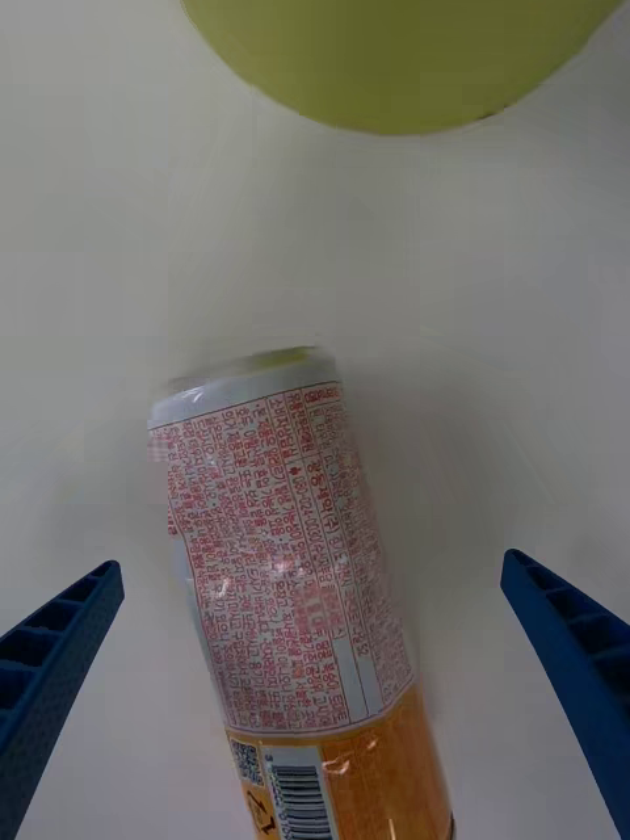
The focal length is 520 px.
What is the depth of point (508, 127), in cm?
17.0
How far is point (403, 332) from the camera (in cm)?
16.8
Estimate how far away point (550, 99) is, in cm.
17.1
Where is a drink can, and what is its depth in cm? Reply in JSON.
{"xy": [297, 578], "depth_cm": 11.5}
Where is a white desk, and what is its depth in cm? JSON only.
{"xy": [118, 198], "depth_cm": 16.6}
